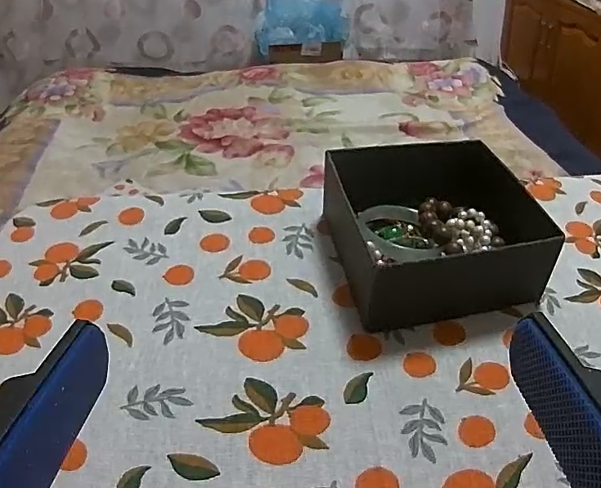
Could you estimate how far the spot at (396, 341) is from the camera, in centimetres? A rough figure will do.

~30 cm

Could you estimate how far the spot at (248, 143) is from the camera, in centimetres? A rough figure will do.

~109 cm

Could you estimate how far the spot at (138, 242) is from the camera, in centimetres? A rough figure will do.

~36 cm

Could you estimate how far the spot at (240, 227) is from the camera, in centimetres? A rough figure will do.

~38 cm

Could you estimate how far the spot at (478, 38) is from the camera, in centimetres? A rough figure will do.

~214 cm

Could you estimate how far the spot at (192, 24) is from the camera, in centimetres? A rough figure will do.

~195 cm

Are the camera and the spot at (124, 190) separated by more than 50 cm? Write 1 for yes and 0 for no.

1

